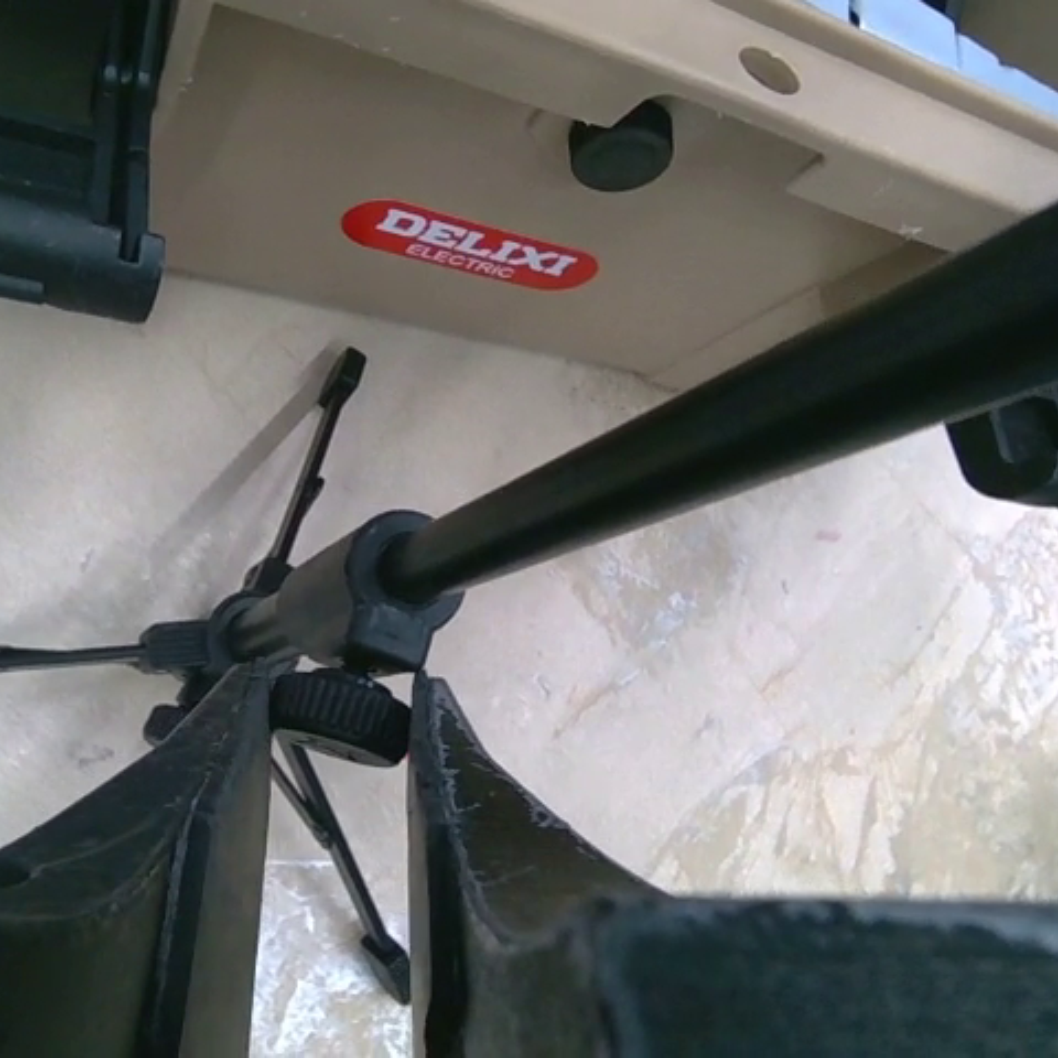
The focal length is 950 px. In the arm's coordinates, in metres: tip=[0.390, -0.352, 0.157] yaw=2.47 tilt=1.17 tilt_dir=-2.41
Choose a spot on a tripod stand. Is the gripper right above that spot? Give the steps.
Tripod stand: at (336, 715)
Spot straight below the gripper: (342, 692)
Gap right in the image ≈ -0.005 m
Gap up in the image ≈ -0.005 m
Image right, in the arm's axes = (cos(yaw), sin(yaw)) = (cos(2.47), sin(2.47)) = (-0.783, 0.622)
Image up, in the arm's axes = (-sin(yaw), cos(yaw)) = (-0.622, -0.783)
Move = gap right × image right + gap up × image up = -0.005 × (-0.783, 0.622) + (-0.005) × (-0.622, -0.783) = (0.007, 0.001) m
Goal = tip + move = (0.390, -0.352) + (0.007, 0.001) = (0.397, -0.351) m
Distance to move = √(0.007² + 0.001²) = 0.007 m
Lined up (within 0.02 m)? 0.007 < 0.02, so yes
